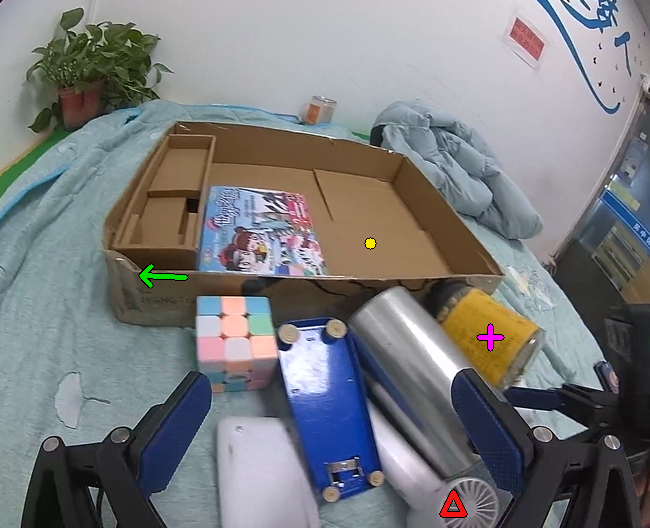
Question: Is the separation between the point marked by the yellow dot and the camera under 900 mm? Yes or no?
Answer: yes

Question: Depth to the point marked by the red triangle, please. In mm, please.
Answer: 149 mm

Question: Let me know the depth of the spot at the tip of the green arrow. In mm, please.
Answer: 202 mm

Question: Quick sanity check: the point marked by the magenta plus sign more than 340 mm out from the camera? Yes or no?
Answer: no

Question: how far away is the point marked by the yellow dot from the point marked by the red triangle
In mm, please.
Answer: 361 mm

